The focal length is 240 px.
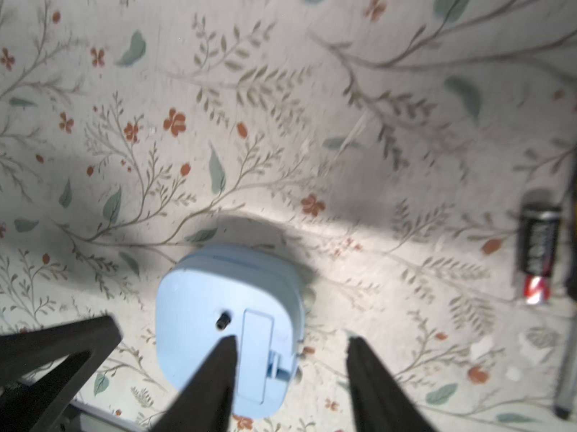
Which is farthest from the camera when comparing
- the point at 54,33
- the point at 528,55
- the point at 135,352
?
the point at 135,352

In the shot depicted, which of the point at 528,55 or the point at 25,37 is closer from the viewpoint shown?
the point at 528,55

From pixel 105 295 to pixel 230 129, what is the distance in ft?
0.588

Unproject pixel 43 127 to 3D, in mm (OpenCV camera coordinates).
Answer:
(-192, -65, 194)

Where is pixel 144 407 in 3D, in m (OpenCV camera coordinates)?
(-0.137, 0.171, 0.238)

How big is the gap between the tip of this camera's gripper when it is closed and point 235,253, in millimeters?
78

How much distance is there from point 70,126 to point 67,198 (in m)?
0.055

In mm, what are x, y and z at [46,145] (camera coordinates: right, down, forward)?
(-192, -52, 197)

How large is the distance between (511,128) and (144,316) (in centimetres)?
28.2

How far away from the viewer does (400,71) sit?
0.127m

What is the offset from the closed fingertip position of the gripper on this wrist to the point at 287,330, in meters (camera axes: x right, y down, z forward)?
(-0.004, 0.010, 0.039)

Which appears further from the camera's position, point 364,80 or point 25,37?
point 25,37

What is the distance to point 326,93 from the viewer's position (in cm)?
13.8

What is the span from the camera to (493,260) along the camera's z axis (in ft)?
0.446

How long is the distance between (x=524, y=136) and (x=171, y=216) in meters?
0.221

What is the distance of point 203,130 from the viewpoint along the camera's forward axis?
162mm

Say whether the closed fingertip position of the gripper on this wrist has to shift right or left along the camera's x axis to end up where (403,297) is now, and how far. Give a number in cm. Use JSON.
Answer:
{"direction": "right", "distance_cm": 7.0}

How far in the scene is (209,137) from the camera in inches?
6.37

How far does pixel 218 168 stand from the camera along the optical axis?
165 mm

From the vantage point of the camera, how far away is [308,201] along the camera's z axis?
0.155m

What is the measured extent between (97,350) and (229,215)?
0.110 m

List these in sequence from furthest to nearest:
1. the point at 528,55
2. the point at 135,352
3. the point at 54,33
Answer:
the point at 135,352 > the point at 54,33 > the point at 528,55

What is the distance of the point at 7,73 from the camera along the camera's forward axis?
0.190 m

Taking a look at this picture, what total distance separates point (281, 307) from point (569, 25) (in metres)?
0.187

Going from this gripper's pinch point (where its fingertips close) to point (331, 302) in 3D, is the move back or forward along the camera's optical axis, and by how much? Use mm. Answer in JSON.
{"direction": "forward", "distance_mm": 70}

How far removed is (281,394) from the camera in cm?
14.4
